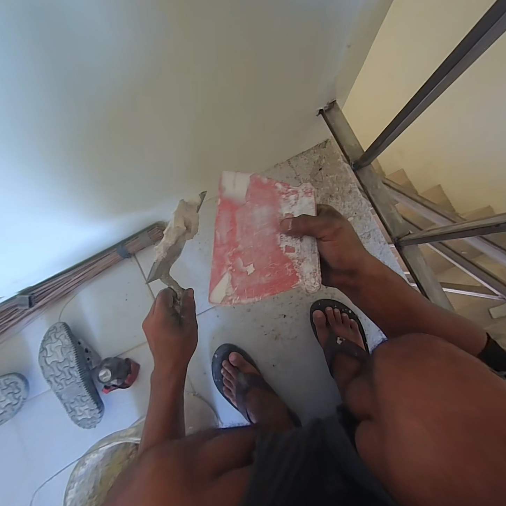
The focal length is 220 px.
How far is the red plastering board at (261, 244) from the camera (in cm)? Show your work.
Edge pixels: (251, 173), (251, 302)
Real size ≈ 15.5 cm
Size in the image = 302 - 173 = 129 px
Distance from the camera = focal length · real size / size in the image = 220 · 15.5 / 129 = 26.4 cm
